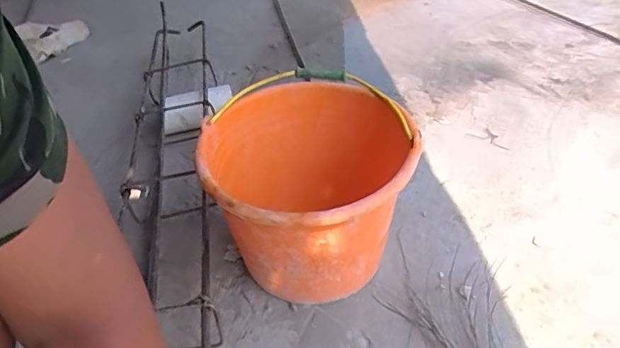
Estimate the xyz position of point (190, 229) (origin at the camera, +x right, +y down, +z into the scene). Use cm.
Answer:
(-20.8, 9.6, 87.2)

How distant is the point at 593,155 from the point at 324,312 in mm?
610

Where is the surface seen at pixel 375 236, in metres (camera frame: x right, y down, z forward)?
(0.083, 0.079, 0.637)

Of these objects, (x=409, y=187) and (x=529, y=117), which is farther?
(x=529, y=117)

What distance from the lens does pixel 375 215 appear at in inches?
22.46

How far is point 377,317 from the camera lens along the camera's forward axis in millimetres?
682

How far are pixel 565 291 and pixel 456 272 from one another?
14.5 cm

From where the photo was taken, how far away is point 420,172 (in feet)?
3.052

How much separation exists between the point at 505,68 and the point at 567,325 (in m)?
0.830

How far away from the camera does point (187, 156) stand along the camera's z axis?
104.6 centimetres

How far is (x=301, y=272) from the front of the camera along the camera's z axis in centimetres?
63.2

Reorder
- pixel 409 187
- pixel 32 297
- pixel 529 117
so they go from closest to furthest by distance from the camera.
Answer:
pixel 32 297
pixel 409 187
pixel 529 117

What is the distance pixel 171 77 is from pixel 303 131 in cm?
80.1

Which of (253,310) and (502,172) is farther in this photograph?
(502,172)

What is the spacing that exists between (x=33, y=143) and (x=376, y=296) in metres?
0.559

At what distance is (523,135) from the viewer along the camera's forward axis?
1.034 meters

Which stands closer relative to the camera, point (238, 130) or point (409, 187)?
point (238, 130)

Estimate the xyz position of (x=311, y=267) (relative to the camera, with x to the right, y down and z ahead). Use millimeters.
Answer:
(2, 116, 626)

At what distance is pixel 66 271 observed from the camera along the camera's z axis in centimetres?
25.8

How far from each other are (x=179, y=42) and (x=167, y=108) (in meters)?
0.472

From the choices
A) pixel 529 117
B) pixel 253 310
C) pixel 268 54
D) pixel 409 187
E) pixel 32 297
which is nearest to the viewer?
pixel 32 297

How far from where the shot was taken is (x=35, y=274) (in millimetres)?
244

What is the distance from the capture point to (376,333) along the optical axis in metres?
0.662
